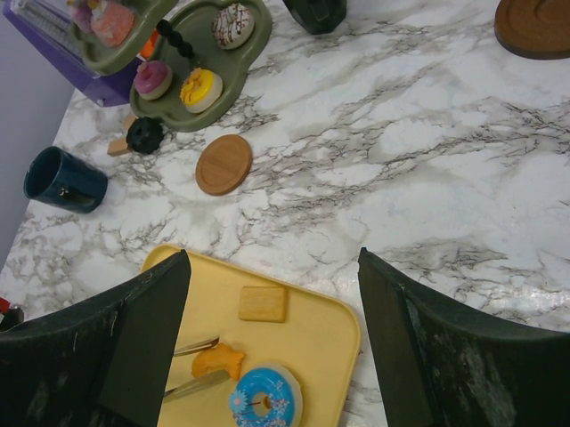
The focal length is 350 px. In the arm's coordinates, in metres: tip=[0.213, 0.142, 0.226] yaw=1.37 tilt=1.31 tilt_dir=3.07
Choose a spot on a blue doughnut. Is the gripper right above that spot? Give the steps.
Blue doughnut: at (265, 380)
Going straight down, the gripper lands at: (383, 318)
Error right in the image ≈ -0.108 m
Error up in the image ≈ -0.052 m
Image right, in the arm's axes = (cos(yaw), sin(yaw)) = (cos(1.37), sin(1.37)) = (0.199, 0.980)
Image up, in the arm's axes = (-sin(yaw), cos(yaw)) = (-0.980, 0.199)
Move = error right × image right + error up × image up = -0.108 × (0.199, 0.980) + (-0.052) × (-0.980, 0.199) = (0.029, -0.116) m
Target = tip + move = (0.213, 0.142) + (0.029, -0.116) = (0.242, 0.026) m
Length of the move = √(0.029² + (-0.116)²) = 0.120 m
Lined up (within 0.02 m)? 0.120 ≥ 0.02, so no
